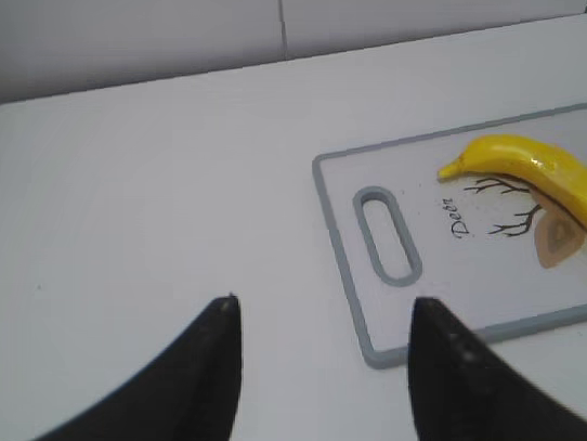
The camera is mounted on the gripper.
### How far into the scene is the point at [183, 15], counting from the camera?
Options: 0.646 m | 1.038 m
0.646 m

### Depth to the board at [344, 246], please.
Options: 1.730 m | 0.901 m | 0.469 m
0.469 m

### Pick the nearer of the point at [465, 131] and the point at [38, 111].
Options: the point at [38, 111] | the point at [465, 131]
the point at [465, 131]

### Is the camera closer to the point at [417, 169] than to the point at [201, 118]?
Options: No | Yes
Yes

